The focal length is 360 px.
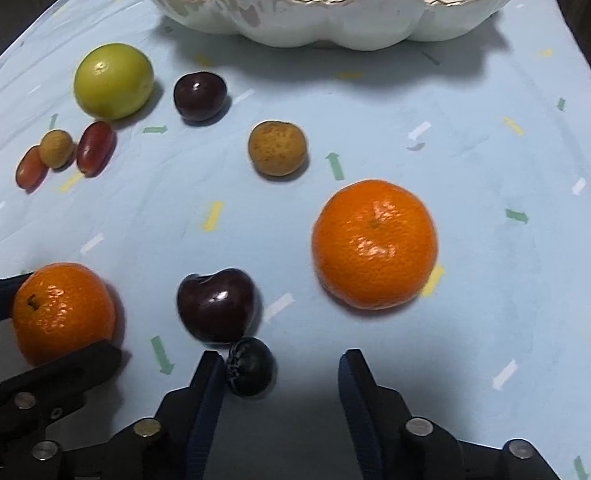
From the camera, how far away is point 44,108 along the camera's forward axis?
0.667 feet

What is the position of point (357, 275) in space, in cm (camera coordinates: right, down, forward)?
(2.0, 1.1, 11.4)

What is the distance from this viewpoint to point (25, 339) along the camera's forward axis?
0.104 m

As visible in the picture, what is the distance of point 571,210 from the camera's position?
0.143m

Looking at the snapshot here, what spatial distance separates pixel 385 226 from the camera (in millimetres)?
113

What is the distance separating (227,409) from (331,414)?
0.039 m

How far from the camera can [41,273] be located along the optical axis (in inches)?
4.57

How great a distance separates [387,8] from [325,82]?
0.209ft

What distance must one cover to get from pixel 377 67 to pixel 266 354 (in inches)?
6.76

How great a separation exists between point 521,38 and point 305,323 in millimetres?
272

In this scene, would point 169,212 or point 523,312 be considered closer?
point 523,312

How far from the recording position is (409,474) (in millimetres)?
63

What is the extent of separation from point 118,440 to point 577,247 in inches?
7.81

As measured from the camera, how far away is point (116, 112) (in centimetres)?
17.5

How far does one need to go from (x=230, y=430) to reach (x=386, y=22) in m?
0.189

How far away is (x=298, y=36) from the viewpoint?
6.54 inches

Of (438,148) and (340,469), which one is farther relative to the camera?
(438,148)

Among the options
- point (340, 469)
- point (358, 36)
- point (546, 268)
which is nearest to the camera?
point (340, 469)

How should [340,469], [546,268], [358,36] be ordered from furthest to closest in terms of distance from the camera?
1. [358,36]
2. [546,268]
3. [340,469]

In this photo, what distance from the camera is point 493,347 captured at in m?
0.122

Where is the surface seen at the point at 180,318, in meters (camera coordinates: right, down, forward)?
(-0.042, 0.029, 0.123)

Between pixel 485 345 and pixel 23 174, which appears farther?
pixel 23 174

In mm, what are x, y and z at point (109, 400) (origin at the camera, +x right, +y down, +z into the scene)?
(-77, 66, 122)
